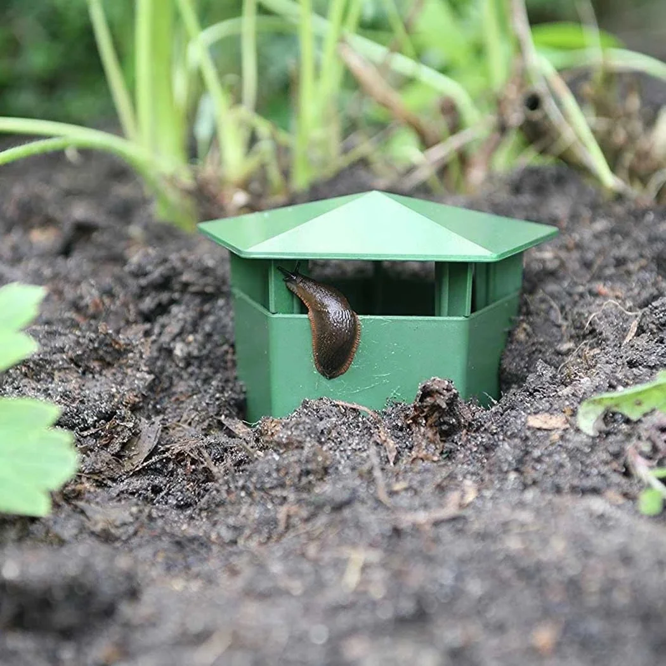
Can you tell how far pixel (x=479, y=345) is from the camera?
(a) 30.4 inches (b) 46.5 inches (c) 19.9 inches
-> c
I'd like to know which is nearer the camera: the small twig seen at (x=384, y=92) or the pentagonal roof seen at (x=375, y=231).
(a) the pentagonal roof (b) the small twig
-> a
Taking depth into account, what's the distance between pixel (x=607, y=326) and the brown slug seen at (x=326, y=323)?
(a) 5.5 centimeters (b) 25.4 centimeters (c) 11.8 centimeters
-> c
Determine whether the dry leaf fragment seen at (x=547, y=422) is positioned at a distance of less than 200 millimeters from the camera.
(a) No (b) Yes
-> a
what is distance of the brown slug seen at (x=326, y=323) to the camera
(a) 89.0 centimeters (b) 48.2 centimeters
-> b
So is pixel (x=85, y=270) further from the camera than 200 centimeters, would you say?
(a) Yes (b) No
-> b
